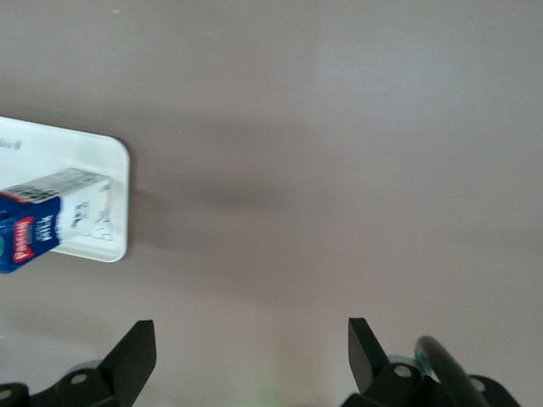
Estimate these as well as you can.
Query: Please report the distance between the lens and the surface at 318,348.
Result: 586mm, roughly.
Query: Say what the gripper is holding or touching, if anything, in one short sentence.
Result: The gripper isn't holding or touching anything.
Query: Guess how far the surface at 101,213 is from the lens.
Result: It's about 525mm away.
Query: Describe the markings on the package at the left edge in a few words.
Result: Printed text and a red label on blue
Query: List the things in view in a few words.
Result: White tray, blue and white package, black gripper fingers, pale surface
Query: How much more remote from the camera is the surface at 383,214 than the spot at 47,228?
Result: Roughly 81mm.
